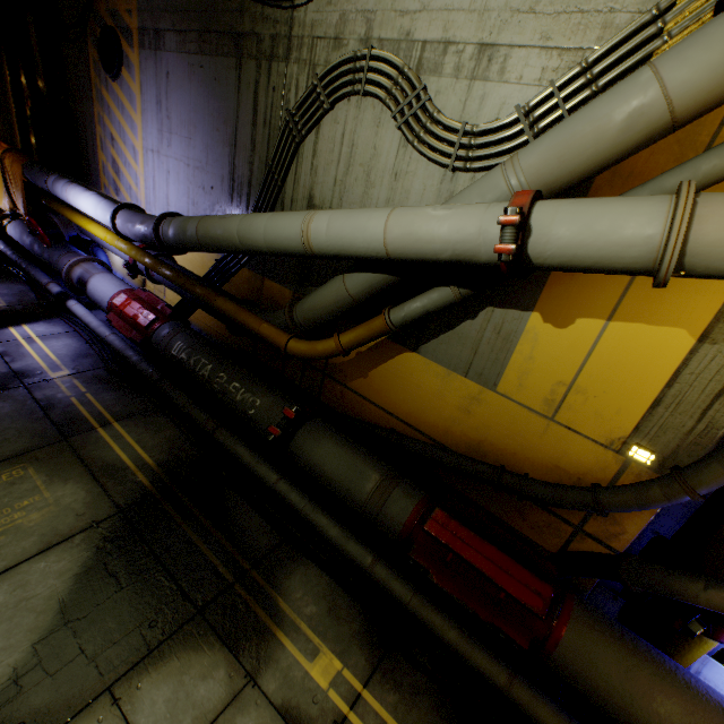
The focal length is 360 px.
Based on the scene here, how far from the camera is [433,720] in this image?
3.05 meters

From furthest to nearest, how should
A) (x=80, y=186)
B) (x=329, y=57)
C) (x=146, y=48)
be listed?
1. (x=80, y=186)
2. (x=146, y=48)
3. (x=329, y=57)

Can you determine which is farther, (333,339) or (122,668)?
(333,339)

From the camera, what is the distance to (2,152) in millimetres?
8555

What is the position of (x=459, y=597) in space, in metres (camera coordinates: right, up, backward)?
(0.95, -2.30, -3.53)

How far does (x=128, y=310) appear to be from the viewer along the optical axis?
668 centimetres

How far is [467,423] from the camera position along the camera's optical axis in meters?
4.58

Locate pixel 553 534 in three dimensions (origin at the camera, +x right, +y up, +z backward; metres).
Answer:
(2.27, -2.04, -4.29)

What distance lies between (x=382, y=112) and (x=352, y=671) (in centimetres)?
576

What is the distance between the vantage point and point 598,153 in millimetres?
2648

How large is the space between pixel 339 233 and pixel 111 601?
3.98 m

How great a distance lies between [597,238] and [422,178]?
2.37m

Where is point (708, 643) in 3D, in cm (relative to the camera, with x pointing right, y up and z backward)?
(331, -269, -346)

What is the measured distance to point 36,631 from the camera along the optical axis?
296 cm

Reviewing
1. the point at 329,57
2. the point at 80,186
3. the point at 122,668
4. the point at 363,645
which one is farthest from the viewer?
the point at 80,186

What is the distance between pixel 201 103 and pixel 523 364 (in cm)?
646

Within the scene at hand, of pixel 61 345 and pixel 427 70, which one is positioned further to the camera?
pixel 61 345

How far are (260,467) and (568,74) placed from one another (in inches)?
202

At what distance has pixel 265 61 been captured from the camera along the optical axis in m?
5.02

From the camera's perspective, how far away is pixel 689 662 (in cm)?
362

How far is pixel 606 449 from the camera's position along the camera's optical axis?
3729 mm

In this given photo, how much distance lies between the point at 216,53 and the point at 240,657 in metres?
7.70

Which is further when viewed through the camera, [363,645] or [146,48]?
[146,48]
